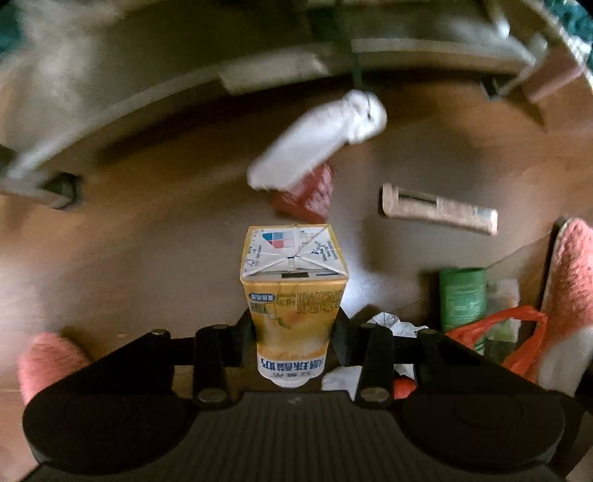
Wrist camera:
> How far is point [85, 290] from me, looking through this camera?
About 22.7cm
> So how far away from us is point [243, 29] in this picture?
About 13.5cm
> i need the depth for point [345, 296]
About 24.3cm
> In terms of distance from the camera, by what margin does point [459, 132] exceed point [221, 79]?
About 11.4cm
> In this picture, how far from the camera is point [80, 221]?
About 23.0cm
> What's the depth to point [181, 167]?
About 24.1cm
> Please determine how far apart point [181, 167] and point [85, 290] are.
About 16.5cm
